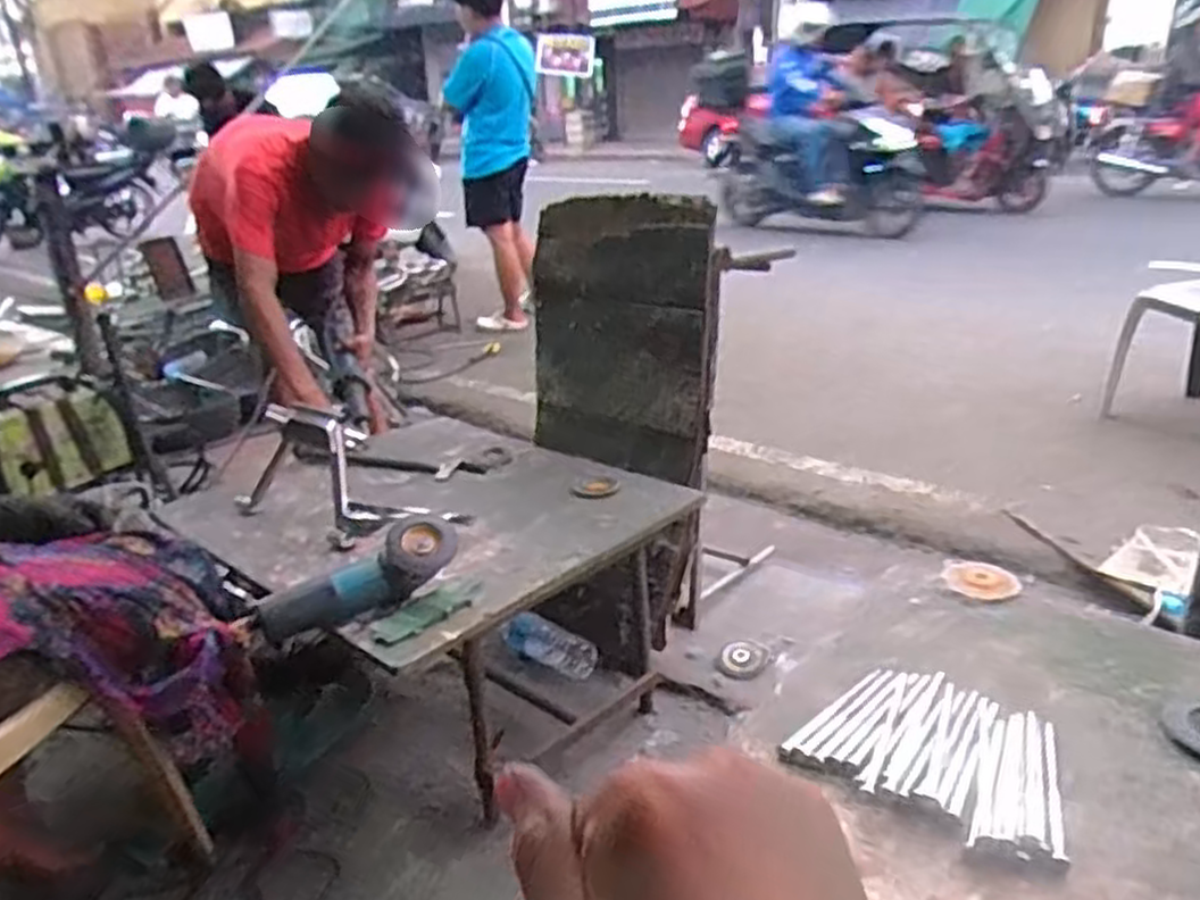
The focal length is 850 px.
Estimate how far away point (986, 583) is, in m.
1.077
